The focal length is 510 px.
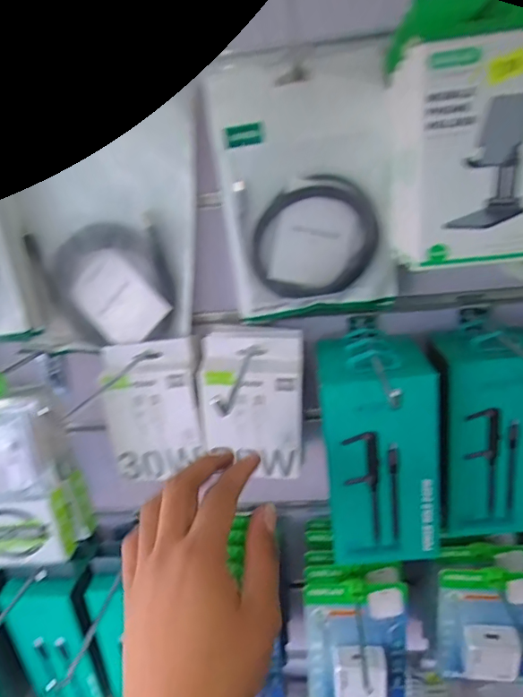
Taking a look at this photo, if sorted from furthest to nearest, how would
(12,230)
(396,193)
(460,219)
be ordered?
1. (12,230)
2. (396,193)
3. (460,219)

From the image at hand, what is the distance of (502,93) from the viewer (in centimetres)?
26.6

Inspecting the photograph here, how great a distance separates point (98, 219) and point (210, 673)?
1.090 ft

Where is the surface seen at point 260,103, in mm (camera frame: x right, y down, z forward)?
(-1, -179, 373)

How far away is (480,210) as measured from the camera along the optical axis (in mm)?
294

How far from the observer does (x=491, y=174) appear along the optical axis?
285mm

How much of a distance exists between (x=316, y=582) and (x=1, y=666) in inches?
12.98

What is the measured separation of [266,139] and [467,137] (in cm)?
15.7

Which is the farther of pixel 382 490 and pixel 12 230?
pixel 12 230

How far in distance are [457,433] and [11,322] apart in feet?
1.221

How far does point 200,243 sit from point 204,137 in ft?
0.305

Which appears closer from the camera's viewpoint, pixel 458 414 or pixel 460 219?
pixel 460 219

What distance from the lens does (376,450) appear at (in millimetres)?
370

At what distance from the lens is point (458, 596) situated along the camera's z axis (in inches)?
17.05

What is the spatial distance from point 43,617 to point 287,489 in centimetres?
26.5

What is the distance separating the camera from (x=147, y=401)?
1.410 ft

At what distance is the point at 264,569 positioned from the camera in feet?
0.974

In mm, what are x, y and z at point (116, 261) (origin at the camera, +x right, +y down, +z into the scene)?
(-121, -73, 429)

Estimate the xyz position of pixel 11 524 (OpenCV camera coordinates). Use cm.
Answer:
(-19.9, 14.0, 40.7)

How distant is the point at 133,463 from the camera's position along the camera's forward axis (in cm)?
45.1

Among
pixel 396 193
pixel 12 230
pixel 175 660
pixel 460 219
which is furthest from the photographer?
pixel 12 230

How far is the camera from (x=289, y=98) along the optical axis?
37.2cm

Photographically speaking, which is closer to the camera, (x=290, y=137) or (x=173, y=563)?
(x=173, y=563)
